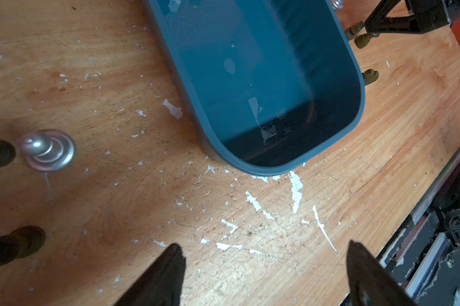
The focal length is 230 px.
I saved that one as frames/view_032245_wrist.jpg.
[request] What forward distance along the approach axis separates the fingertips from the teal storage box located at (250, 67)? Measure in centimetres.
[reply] Around 17.9 centimetres forward.
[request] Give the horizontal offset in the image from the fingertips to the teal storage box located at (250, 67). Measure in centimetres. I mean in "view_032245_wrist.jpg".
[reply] Maybe 1.3 centimetres to the left.
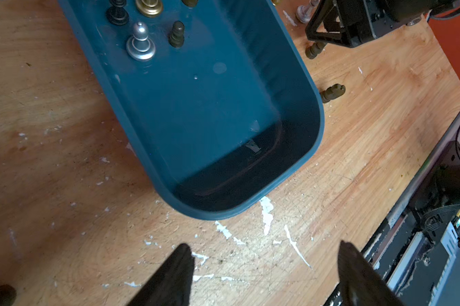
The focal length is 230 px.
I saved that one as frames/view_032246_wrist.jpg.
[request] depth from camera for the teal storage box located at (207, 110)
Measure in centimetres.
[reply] It's roughly 24.1 centimetres from the lens.
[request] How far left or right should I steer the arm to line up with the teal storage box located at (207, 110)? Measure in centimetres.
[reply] 5.8 centimetres to the left, more or less.
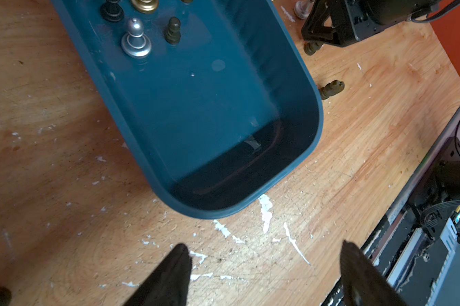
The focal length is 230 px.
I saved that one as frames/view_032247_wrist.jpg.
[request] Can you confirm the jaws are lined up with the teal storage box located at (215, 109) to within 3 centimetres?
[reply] No.
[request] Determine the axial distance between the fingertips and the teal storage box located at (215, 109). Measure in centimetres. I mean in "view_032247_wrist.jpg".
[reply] 16.0 centimetres or so.
